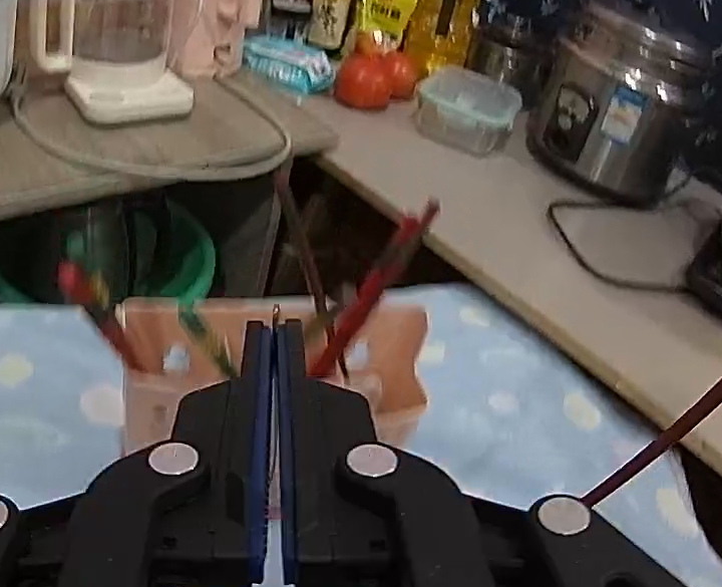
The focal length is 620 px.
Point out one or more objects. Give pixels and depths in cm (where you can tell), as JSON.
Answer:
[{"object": "pink holder", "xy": [399, 364], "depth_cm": 41.1}, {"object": "thin stick", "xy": [276, 314]}]

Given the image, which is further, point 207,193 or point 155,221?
point 207,193

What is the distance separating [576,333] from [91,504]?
59.6 cm

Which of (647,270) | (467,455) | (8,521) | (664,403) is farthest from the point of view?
(647,270)

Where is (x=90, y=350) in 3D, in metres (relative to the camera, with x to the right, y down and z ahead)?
(-0.218, 0.053, 0.471)

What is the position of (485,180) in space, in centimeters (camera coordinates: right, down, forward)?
(17.2, -15.0, 82.3)

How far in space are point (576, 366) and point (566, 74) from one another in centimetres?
43.8

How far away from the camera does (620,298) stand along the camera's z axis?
679 millimetres

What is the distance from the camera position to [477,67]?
41.74 inches

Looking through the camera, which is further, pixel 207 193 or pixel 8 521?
pixel 207 193

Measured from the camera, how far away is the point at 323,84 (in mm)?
908

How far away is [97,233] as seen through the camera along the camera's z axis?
0.751 m

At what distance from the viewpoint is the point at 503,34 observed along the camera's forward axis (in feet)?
3.441

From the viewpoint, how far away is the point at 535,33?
1.160m

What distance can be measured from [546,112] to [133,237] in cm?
62.6

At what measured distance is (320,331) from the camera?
38.4 cm

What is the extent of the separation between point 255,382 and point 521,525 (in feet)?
0.163

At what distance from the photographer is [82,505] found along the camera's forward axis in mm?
68
